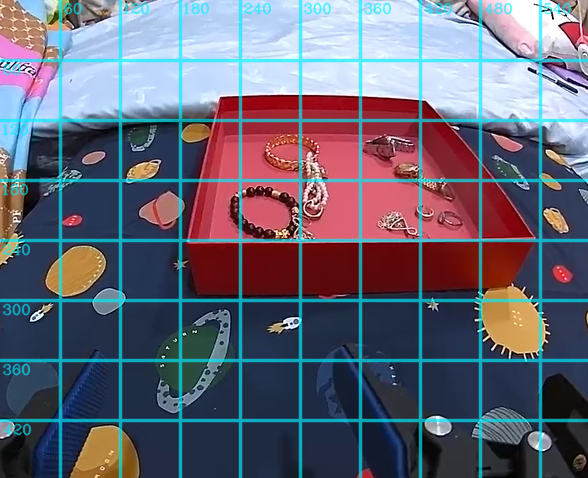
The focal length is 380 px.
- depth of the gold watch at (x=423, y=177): 36.8 cm
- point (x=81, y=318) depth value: 23.3 cm
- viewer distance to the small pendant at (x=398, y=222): 31.9 cm
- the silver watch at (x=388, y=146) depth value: 38.2 cm
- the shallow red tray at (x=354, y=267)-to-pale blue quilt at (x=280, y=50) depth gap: 33.6 cm
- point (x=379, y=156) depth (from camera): 40.1 cm
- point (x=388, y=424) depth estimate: 7.9 cm
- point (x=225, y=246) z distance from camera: 22.1 cm
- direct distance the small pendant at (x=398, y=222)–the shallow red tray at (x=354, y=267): 9.9 cm
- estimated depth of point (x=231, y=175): 36.3 cm
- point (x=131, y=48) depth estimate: 60.4 cm
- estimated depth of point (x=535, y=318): 24.9 cm
